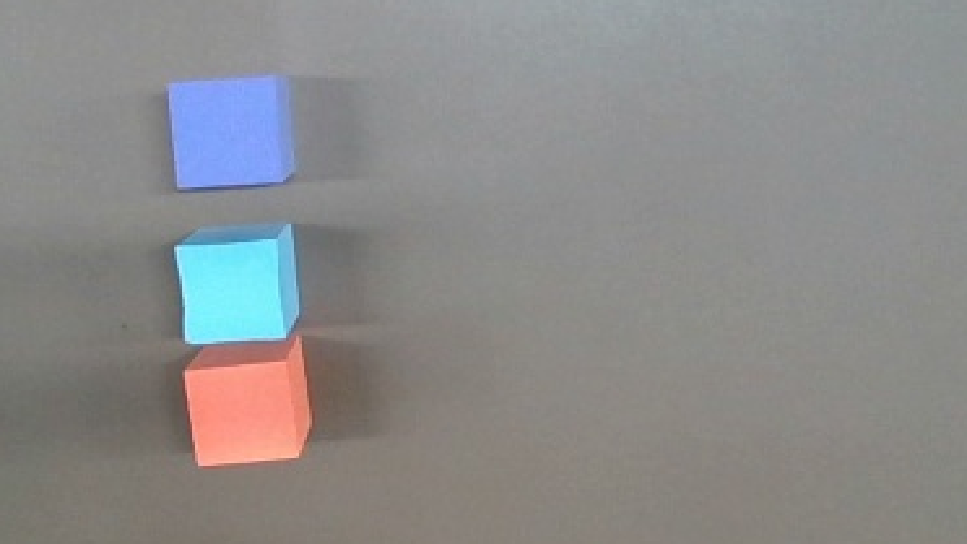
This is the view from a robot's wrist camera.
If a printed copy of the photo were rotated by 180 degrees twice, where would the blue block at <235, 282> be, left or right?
left
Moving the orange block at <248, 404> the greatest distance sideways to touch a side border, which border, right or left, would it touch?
right
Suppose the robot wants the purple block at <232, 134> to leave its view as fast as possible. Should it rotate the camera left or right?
right
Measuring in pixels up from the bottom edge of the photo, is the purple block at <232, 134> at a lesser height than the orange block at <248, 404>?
no
